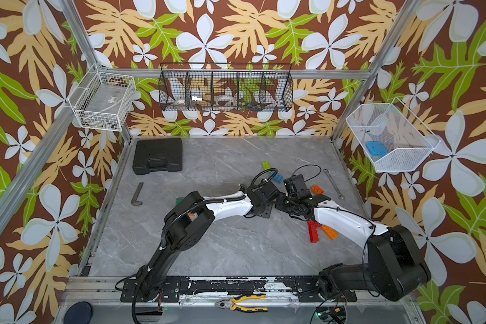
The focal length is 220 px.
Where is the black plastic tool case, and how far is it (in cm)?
(148, 157), 105.9 cm
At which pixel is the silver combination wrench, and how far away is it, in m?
(325, 169), 1.086 m
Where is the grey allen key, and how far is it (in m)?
(134, 201), 0.969 m
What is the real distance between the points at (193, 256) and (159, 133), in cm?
71.8
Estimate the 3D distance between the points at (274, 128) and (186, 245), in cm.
88.0
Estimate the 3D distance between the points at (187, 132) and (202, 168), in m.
0.274
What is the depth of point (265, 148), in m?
1.194
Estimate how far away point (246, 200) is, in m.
0.664
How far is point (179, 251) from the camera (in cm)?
52.6
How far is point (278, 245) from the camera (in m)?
0.861
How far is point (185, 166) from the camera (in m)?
1.108
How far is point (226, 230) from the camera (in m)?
0.897
